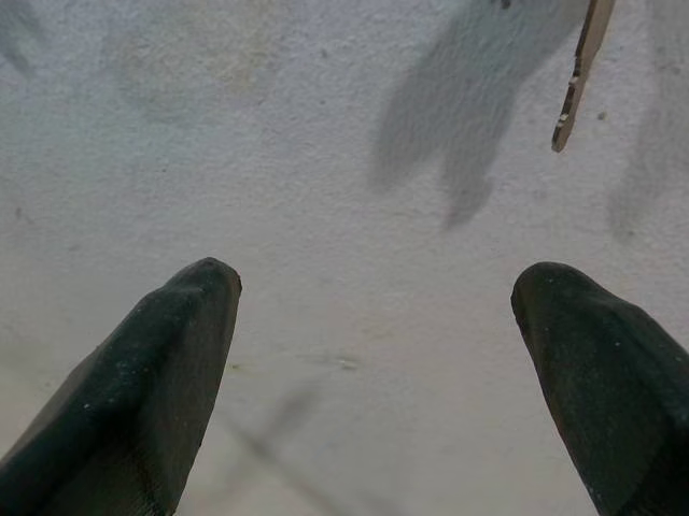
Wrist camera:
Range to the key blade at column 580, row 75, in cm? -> 11.4 centimetres
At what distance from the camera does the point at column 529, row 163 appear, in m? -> 0.133 metres
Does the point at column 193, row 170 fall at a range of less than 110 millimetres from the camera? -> no
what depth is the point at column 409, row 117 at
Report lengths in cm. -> 13.4 centimetres
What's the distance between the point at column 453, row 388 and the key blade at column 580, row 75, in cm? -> 15.1 centimetres
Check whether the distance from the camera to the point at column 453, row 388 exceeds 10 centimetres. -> yes
